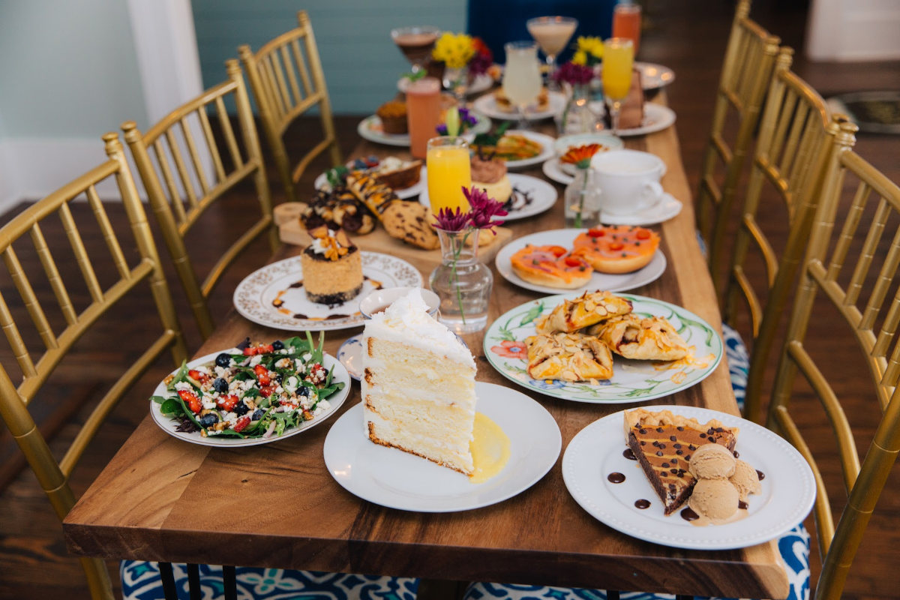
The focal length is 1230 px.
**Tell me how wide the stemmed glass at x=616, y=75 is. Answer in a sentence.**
From the image, the width of the stemmed glass at x=616, y=75 is estimated at 0.05 m.

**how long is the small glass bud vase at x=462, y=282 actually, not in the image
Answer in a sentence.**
At full length, the small glass bud vase at x=462, y=282 measures close to 0.12 m.

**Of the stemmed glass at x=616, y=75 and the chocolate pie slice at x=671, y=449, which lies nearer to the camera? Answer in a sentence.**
Out of the stemmed glass at x=616, y=75 and the chocolate pie slice at x=671, y=449, closest to the camera is the chocolate pie slice.

